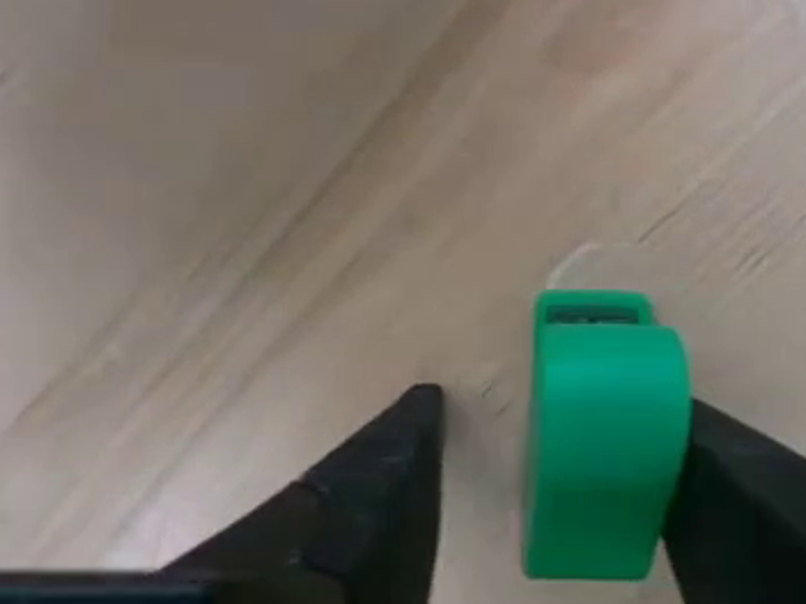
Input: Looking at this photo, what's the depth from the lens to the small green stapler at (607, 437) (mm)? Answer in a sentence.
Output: The distance from the camera to the small green stapler at (607, 437) is 80 mm.
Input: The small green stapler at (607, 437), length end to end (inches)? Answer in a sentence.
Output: At its longest, the small green stapler at (607, 437) measures roughly 1.4 in.
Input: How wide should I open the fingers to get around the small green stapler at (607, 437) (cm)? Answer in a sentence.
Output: The small green stapler at (607, 437) is roughly 1.7 cm across.
